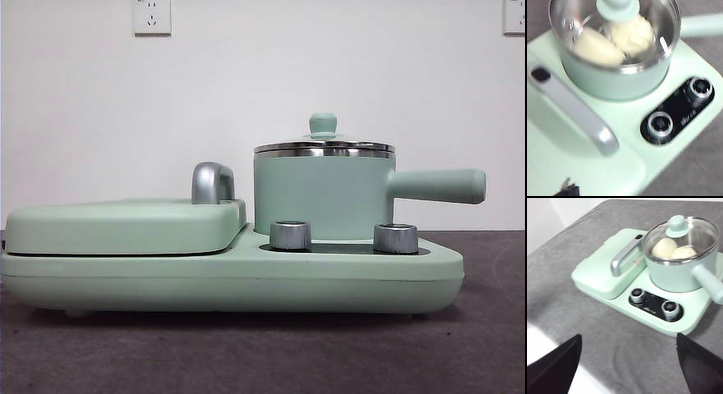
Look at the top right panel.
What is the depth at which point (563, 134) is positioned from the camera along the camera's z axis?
397mm

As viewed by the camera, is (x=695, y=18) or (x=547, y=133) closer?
(x=547, y=133)

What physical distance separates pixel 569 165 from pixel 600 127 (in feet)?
0.200

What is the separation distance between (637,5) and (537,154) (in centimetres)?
20.7

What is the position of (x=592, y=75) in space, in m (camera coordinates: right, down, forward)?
(-0.038, -0.026, 0.403)

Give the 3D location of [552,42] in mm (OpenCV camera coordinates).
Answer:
(-102, -78, 489)

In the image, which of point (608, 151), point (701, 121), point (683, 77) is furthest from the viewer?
point (683, 77)

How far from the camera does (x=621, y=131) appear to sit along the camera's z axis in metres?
0.437

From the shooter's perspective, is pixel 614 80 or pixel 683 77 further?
pixel 683 77

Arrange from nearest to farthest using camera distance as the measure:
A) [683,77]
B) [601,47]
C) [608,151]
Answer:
[608,151]
[601,47]
[683,77]

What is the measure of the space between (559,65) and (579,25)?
0.225ft

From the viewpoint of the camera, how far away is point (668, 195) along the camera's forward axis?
45.6cm

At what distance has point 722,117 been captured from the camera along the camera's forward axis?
1.674ft

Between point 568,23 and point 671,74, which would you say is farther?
point 671,74

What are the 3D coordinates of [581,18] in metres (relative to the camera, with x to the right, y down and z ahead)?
(-0.055, -0.102, 0.440)

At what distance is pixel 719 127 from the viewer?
0.503 metres

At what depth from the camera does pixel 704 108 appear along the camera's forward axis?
452 mm

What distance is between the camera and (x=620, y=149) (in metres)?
0.391

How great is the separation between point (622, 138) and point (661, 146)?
2.08 inches

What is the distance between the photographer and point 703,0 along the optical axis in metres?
0.612

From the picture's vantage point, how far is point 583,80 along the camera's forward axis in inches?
16.85

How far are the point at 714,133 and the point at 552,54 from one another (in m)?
0.268

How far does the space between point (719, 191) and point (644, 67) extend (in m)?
0.224
